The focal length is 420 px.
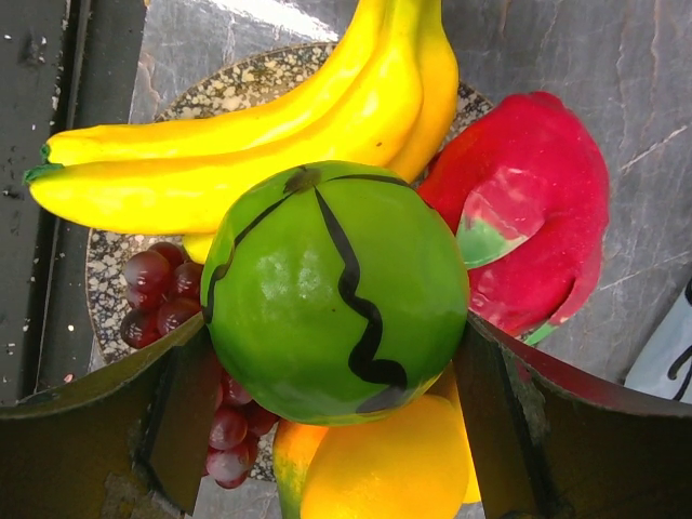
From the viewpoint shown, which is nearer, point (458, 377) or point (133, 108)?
point (458, 377)

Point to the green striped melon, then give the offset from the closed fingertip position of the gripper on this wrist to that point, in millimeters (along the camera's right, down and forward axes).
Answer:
[324,270], offset (-3, -18, -46)

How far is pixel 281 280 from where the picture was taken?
0.104m

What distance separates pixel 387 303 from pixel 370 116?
0.092m

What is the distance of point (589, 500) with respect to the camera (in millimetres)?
68

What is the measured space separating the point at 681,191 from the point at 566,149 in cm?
17.6

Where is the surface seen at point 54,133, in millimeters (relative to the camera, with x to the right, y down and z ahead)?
(-154, -68, 223)

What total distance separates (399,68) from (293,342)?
11.7 centimetres

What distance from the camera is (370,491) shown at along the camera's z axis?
174 millimetres

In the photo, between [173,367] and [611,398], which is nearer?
[611,398]

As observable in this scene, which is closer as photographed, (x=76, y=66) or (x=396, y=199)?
(x=396, y=199)

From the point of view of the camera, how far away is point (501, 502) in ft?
0.332

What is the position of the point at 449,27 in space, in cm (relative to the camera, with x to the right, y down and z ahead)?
(5.8, -12.9, 23.2)

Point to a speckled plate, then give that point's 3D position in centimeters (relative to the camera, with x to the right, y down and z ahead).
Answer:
(178, 95), at (-8.9, -8.9, 22.6)

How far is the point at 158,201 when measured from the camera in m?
0.164

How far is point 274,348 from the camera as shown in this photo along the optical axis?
0.353 ft

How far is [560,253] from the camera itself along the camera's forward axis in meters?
0.169

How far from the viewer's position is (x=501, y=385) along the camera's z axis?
10.1 centimetres
